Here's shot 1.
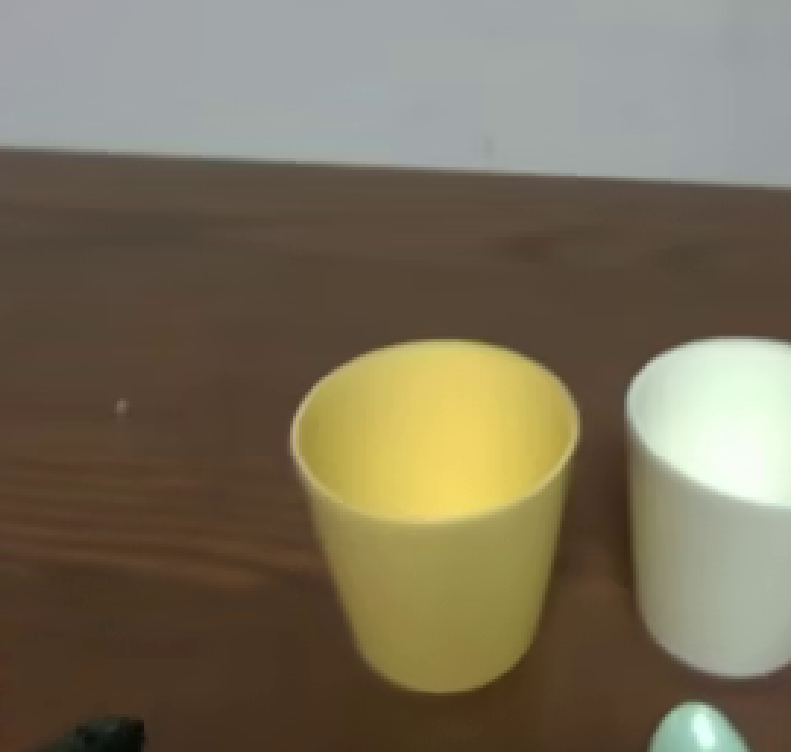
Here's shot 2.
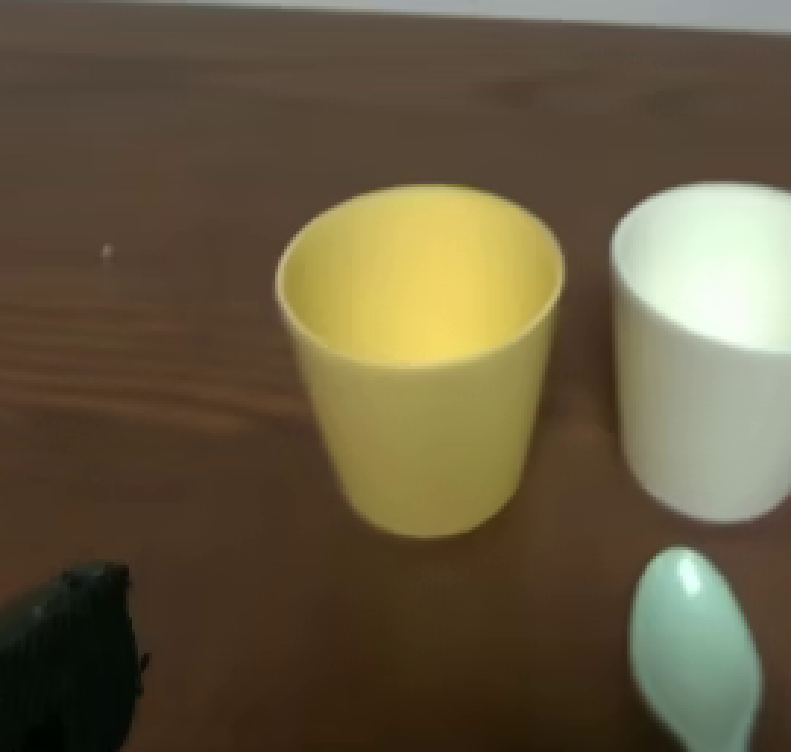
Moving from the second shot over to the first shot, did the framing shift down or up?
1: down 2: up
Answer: 2: up
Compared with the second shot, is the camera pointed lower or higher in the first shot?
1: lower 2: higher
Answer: 2: higher
